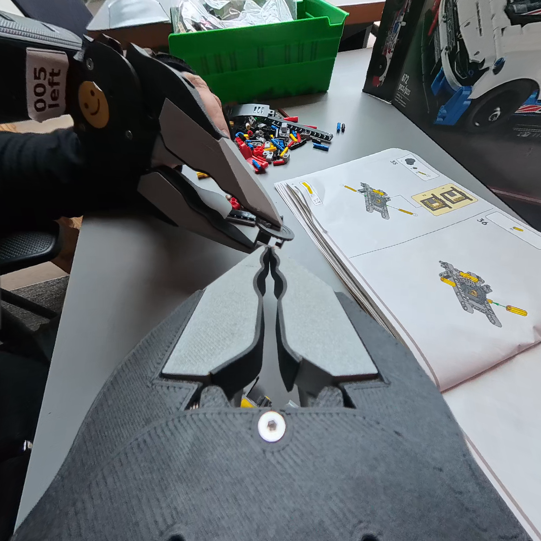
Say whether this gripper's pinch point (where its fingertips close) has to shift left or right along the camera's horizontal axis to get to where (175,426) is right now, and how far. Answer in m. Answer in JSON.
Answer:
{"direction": "left", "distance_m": 0.020}

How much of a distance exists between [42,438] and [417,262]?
0.326m

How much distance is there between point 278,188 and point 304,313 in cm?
23.9

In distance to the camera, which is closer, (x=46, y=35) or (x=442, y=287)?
(x=46, y=35)

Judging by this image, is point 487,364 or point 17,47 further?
point 487,364

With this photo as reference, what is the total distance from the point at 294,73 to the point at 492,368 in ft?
1.641

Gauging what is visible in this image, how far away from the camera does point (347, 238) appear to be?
234 mm

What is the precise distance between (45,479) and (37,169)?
0.282m

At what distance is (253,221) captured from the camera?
0.258 m

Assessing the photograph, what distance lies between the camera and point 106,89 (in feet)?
0.465

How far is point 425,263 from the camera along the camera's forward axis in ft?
0.702

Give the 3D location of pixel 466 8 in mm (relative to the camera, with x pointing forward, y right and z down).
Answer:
(263, 227, -304)

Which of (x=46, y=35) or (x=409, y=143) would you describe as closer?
(x=46, y=35)

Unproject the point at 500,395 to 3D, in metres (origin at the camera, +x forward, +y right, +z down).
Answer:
(0.156, 0.158, 0.086)

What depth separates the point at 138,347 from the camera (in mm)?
71

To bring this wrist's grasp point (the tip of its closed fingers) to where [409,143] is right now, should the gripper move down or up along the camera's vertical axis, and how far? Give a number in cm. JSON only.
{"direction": "up", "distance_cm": 17.3}

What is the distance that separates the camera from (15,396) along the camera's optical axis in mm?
212

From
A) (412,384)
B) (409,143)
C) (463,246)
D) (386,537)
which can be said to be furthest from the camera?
(409,143)

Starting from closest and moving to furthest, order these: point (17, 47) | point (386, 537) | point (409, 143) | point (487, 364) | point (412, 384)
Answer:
1. point (386, 537)
2. point (412, 384)
3. point (17, 47)
4. point (487, 364)
5. point (409, 143)

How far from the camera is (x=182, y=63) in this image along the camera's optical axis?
0.170 meters

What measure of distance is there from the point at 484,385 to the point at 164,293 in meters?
0.265

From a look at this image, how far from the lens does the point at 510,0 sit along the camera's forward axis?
0.227 metres

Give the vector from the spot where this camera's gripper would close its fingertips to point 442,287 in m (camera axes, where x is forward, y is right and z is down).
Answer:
(0.044, 0.149, 0.029)

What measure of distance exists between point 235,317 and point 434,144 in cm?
40.8

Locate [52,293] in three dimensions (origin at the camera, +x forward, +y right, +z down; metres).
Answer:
(1.009, -0.970, 0.103)

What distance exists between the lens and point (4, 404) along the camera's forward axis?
0.198 m

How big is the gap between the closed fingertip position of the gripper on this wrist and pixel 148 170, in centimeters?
11.1
